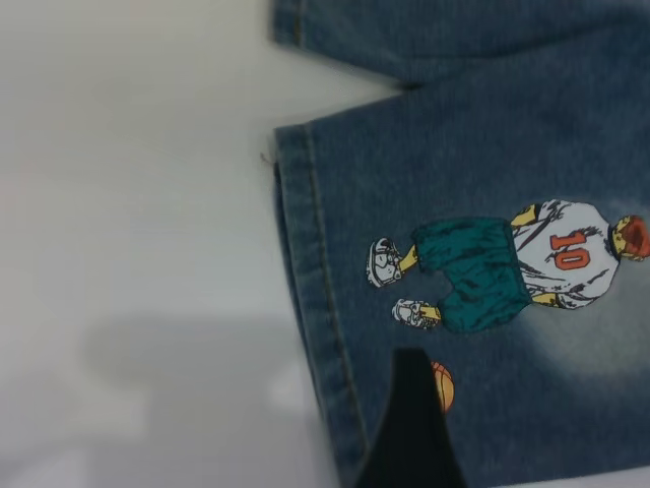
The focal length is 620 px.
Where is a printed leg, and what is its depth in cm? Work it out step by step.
Pixel: (409, 312)
Edge pixels: (394, 307), (441, 321)
Size in the image = √((441 - 394)² + (321 - 307)²) = 49 px
Real size ≈ 2.4 cm
Distance = focal length × real size / size in the image = 620 × 2.4 / 49 = 30.4 cm
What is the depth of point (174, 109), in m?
0.300
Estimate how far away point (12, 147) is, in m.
0.284
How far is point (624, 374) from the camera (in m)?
0.311
